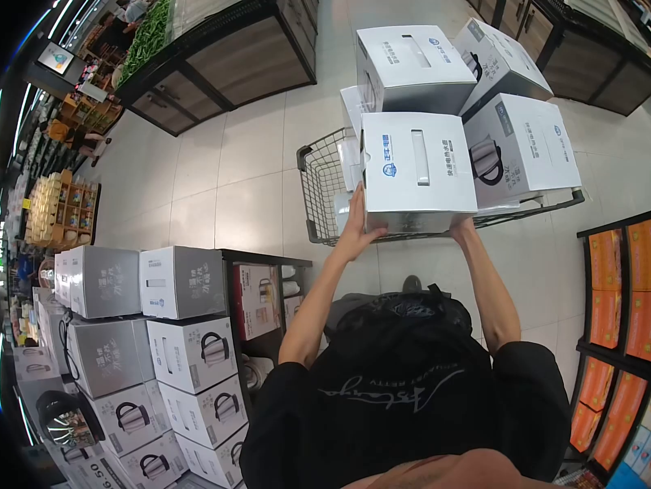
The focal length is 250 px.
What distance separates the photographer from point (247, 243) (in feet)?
5.83

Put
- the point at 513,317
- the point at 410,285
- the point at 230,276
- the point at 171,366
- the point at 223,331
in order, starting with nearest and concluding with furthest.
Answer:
the point at 513,317, the point at 171,366, the point at 223,331, the point at 230,276, the point at 410,285

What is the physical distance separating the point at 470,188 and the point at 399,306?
0.26 m

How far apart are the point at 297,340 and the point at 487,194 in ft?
1.76

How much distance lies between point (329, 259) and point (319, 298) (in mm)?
81

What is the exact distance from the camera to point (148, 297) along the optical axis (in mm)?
574

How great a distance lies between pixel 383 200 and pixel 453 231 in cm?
21.7

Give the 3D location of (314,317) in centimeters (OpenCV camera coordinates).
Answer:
(-2.3, 13.7, 45.9)

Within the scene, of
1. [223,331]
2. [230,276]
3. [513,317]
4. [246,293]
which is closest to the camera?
[513,317]

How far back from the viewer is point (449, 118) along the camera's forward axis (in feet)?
1.21

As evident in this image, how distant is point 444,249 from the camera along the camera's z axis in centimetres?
123.1

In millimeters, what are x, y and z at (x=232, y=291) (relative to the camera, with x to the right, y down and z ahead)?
(-311, 154, 783)

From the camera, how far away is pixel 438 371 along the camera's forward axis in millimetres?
270

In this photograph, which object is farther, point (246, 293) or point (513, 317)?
point (246, 293)

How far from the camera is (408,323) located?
1.406ft

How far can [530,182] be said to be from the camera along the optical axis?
30.0cm

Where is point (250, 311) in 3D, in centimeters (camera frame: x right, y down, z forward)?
(-28.0, 24.6, 87.8)

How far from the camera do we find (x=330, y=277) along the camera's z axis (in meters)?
0.48

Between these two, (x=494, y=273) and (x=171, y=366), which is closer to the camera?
(x=494, y=273)

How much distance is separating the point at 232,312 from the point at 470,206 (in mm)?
725

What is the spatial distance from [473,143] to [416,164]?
8.12 inches

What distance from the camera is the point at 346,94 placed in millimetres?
571
